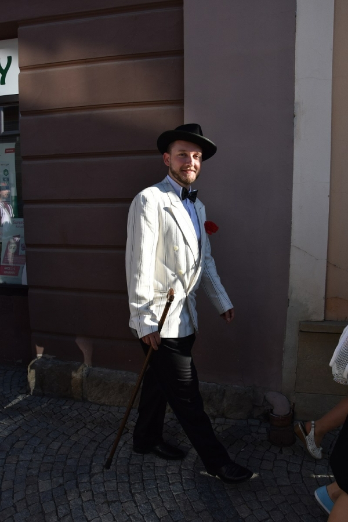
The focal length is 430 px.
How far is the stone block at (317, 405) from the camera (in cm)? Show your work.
Edges: (294, 403), (347, 395)
True size ≈ 42.3 cm
Size in pixels = √((347 − 294)² + (403 − 395)²) = 54 px
Distance = focal length × true size / size in pixels = 430 × 42.3 / 54 = 336.8 cm
